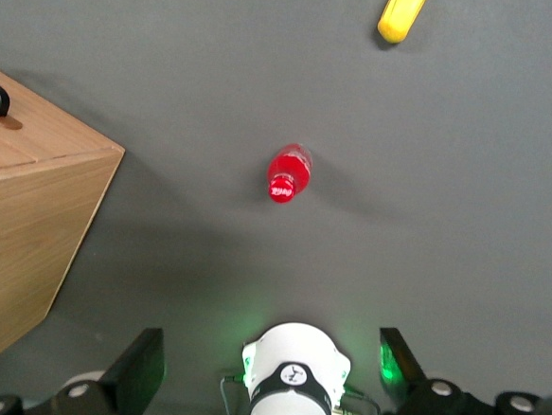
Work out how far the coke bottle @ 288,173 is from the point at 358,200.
18.3 cm

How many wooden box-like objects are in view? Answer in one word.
One

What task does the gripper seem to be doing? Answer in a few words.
Reaching towards objects on a grey surface

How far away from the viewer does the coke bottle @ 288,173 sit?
40.8 cm

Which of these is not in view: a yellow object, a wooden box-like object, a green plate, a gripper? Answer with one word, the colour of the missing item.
Green

